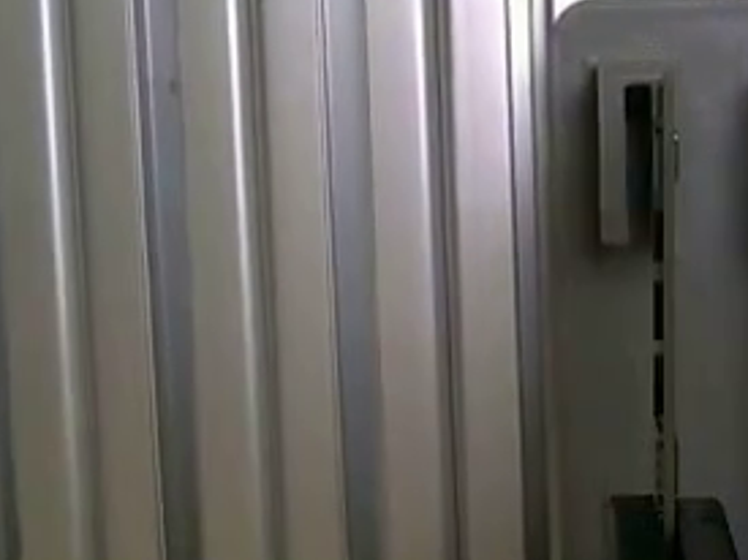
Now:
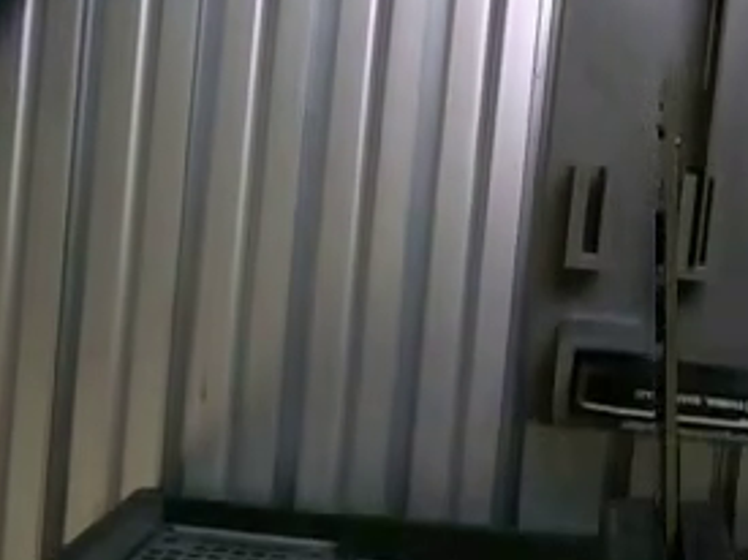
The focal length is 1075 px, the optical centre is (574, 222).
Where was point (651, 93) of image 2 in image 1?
[715, 455]
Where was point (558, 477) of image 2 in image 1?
out of view
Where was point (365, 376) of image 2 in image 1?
out of view
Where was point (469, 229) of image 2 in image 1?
out of view
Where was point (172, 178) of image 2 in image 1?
out of view
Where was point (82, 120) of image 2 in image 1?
out of view
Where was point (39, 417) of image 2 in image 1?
out of view
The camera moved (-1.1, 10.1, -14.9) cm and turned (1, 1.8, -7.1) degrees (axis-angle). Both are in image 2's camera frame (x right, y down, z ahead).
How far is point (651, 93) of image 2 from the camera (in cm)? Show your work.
Match in image 1: (715, 455)
Lens distortion: small
Corrected for the turn = (715, 455) rotated by (-1, -1.8, 7.1) degrees = (650, 487)
Parallax in y = 487 − 93 = 394 px
Pixels from centre = 487 − 222 = 265 px
Depth = (focal length × move down − pixels from centre × move ahead) ÷ parallax = (1075 × 10.1 − 265 × (-14.9)) ÷ 394 = (10857.5 − (-3948.5)) ÷ 394 = 14806 ÷ 394 = 37.6 cm
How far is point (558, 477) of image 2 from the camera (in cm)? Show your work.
Match in image 1: out of view, so can't triangulate
Estimated depth ≈ 38.3 cm
